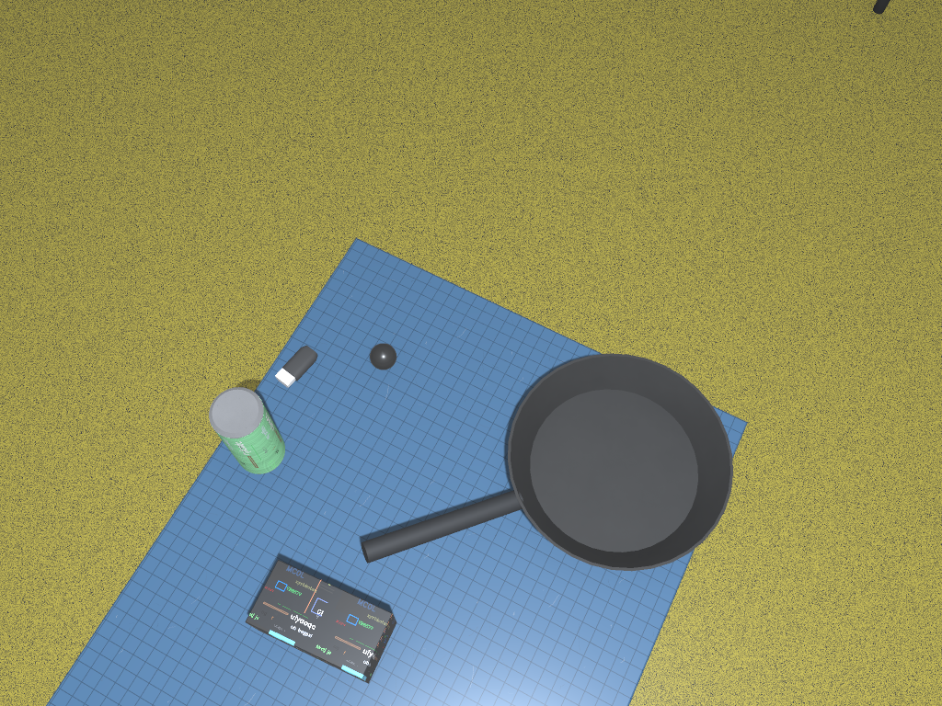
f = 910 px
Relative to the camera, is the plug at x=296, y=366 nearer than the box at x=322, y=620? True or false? false
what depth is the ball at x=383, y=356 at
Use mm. 1024 millimetres
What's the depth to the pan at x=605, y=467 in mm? 1003 millimetres
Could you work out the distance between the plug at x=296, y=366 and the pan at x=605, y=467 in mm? 366 millimetres
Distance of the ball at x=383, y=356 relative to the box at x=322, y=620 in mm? 300 millimetres
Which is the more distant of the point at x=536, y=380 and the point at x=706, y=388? the point at x=706, y=388
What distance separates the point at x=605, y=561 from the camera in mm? 933 millimetres
